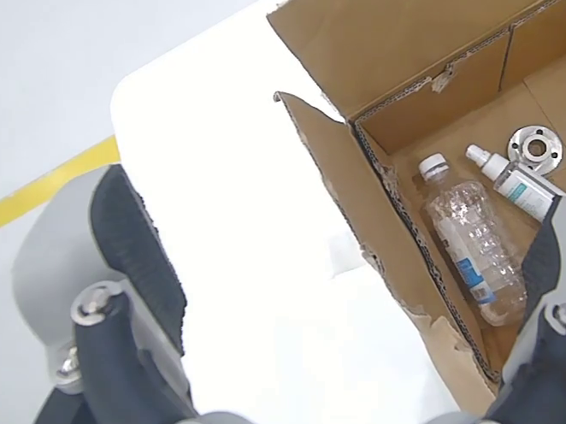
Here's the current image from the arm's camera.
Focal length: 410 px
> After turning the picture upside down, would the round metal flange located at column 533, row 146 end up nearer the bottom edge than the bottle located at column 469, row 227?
yes
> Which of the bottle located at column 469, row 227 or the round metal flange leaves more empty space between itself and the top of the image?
the bottle
